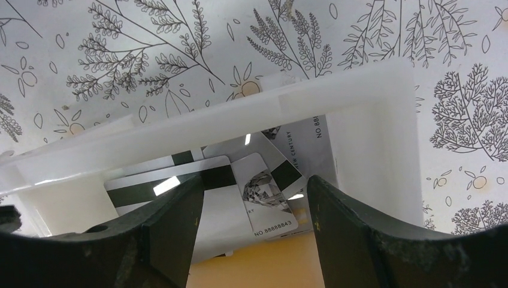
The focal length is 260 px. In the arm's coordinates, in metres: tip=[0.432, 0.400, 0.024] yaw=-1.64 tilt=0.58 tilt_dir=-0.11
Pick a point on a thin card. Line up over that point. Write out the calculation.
Thin card: pixel (133, 190)
Where the gripper would land: (255, 177)
Error right in the picture ≈ -0.078 m
Error up in the picture ≈ -0.012 m
Picture right, in the arm's axes = (cos(yaw), sin(yaw)) = (cos(-1.64), sin(-1.64)) = (-0.069, -0.998)
Picture up, in the arm's axes = (-sin(yaw), cos(yaw)) = (0.998, -0.069)
Move = error right · picture right + error up · picture up = -0.078 · (-0.069, -0.998) + (-0.012) · (0.998, -0.069) = (-0.007, 0.079) m
Goal = tip + move = (0.432, 0.400) + (-0.007, 0.079) = (0.425, 0.479) m
Length of the move = √((-0.007)² + 0.079²) = 0.079 m
Lined up before the move (within 0.02 m)? 0.079 ≥ 0.02, so no
